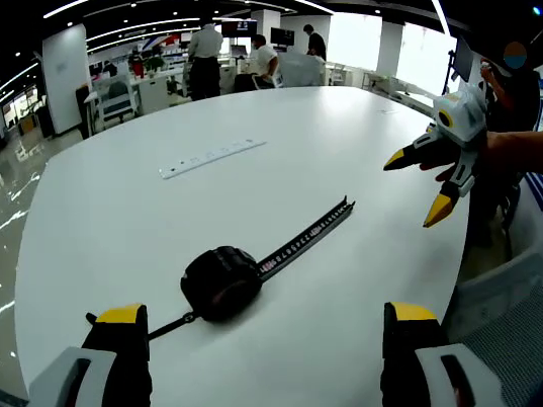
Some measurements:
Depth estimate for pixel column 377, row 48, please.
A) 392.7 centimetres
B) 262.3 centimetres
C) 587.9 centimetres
A
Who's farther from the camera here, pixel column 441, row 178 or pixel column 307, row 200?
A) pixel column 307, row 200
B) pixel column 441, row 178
A
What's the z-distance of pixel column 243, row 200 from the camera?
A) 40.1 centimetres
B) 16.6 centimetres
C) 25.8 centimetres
A
